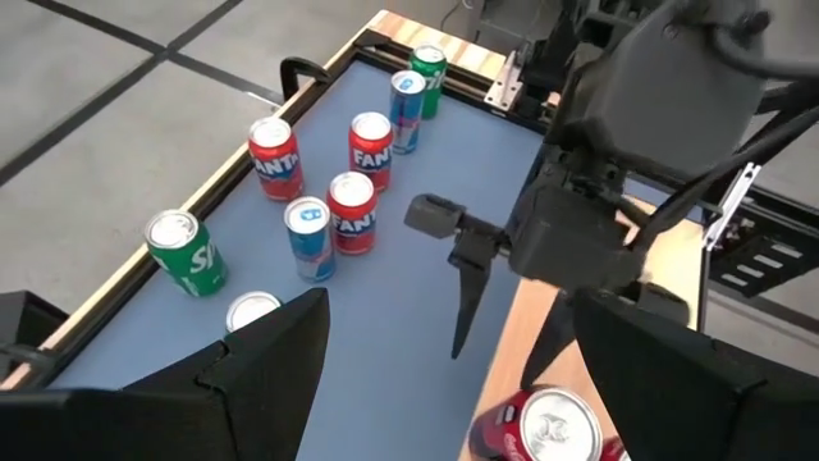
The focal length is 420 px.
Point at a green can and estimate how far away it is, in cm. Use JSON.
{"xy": [183, 250], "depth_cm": 46.7}
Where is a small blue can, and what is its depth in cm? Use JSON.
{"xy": [305, 211], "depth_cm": 49.3}
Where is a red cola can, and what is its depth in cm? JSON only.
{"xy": [541, 427], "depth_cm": 28.3}
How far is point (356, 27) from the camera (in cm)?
220.7
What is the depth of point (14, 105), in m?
1.66
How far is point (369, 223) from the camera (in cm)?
55.6
